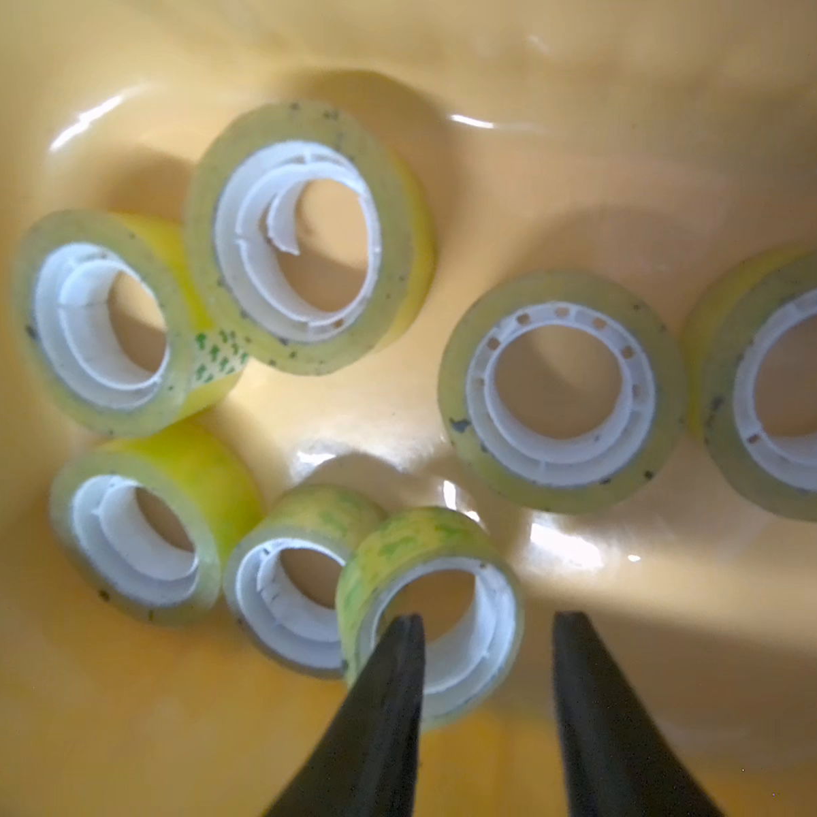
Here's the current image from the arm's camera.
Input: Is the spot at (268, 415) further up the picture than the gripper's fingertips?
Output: Yes.
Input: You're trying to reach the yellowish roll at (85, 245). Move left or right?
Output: Left.
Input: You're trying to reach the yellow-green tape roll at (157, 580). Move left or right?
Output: Left.
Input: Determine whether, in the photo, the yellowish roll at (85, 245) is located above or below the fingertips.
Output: Above.
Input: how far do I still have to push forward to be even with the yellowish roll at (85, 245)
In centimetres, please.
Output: 3.4 cm.
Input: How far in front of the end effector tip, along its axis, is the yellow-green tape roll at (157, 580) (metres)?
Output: 0.022 m.
